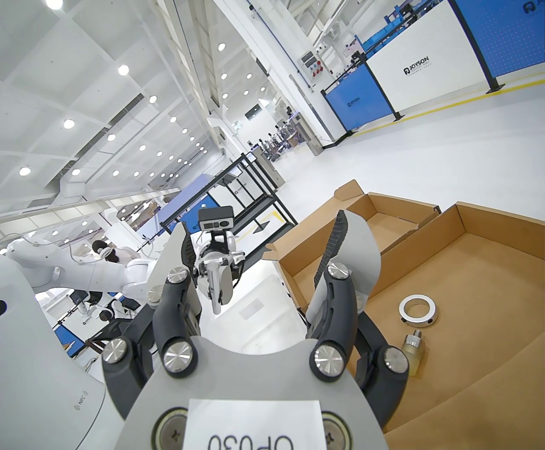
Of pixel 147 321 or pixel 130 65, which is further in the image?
pixel 130 65

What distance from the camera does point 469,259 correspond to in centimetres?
31.7

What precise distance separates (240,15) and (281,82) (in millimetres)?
1023

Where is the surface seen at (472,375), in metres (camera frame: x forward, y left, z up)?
(0.215, -0.235, -0.175)

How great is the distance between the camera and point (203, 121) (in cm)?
604.7

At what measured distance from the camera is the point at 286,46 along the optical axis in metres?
2.62

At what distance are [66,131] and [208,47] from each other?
3.18 meters

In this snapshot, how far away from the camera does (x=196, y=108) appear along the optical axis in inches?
224.04

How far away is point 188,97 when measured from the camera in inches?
203.99

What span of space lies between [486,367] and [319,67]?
3.65 meters

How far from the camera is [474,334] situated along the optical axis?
243 mm

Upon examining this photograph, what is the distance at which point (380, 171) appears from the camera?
8.002 ft

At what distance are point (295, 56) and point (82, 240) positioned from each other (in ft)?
21.99

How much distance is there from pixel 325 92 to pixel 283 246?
3.42m

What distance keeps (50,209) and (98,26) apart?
4026 millimetres

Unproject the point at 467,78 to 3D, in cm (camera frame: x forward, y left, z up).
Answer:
(221.0, -239.4, 178.2)

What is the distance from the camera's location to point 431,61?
7.762 ft

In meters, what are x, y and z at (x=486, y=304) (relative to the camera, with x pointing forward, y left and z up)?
(0.257, -0.293, -0.108)

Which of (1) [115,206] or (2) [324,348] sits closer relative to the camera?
(2) [324,348]

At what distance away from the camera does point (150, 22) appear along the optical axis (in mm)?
2949

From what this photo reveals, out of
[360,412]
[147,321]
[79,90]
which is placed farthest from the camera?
[79,90]

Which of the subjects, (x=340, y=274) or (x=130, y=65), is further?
(x=130, y=65)

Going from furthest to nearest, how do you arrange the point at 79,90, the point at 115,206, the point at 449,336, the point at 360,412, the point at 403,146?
the point at 115,206 → the point at 79,90 → the point at 403,146 → the point at 449,336 → the point at 360,412
